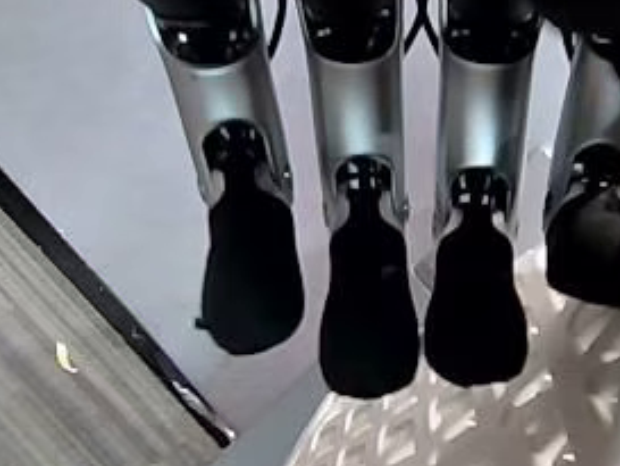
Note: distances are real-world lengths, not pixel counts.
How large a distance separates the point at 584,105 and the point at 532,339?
0.05 m

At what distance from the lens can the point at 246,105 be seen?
126 millimetres

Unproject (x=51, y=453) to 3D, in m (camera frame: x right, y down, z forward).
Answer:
(-0.319, 0.279, 0.945)

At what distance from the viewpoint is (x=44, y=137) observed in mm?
1211

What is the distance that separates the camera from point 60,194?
1208mm

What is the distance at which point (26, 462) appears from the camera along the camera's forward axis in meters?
0.92

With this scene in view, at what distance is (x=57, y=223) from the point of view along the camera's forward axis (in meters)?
1.21

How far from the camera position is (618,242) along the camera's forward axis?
115 millimetres

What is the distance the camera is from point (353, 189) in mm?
130

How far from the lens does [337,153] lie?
13.1 centimetres

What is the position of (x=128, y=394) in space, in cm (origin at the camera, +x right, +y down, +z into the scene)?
(-26.1, 23.8, 108.8)

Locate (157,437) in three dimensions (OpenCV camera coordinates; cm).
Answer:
(-21.6, 29.6, 105.8)

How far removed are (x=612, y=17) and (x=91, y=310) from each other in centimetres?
117.4

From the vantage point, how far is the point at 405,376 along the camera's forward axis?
122 millimetres
